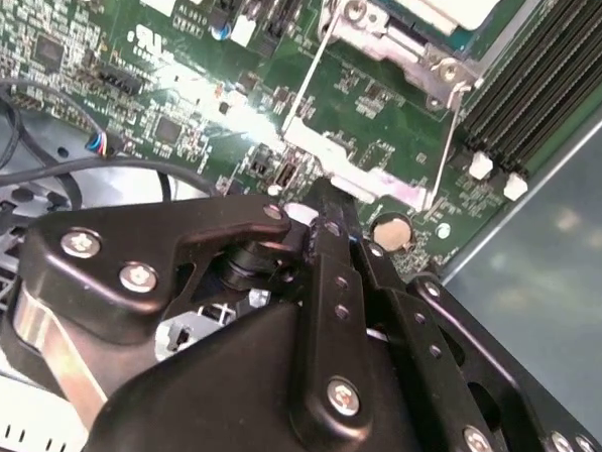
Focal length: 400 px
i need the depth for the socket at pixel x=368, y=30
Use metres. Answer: Approx. 0.16 m.
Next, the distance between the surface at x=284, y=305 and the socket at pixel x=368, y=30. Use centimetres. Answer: Approx. 12 cm.
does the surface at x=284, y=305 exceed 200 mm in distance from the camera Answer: No.
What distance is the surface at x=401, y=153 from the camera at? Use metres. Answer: Approx. 0.19 m.
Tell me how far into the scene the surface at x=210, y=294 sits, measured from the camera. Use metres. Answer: Approx. 0.10 m.
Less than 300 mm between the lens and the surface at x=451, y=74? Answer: Yes.
